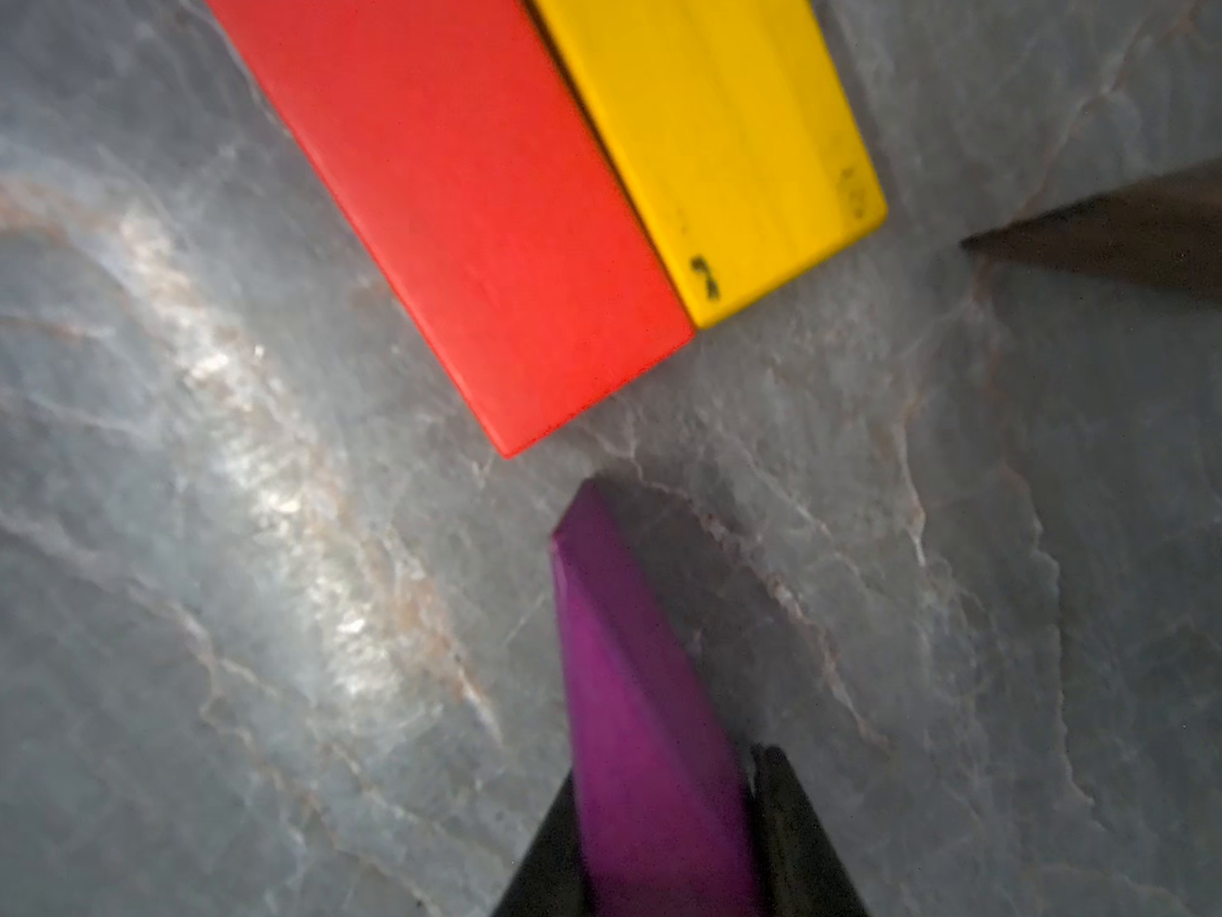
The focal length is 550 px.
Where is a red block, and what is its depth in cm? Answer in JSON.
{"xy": [417, 92], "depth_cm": 6.2}
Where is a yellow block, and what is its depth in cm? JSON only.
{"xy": [714, 99], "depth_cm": 6.7}
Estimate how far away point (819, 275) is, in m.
0.085
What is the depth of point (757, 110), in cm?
6.7
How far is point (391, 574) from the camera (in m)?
0.087
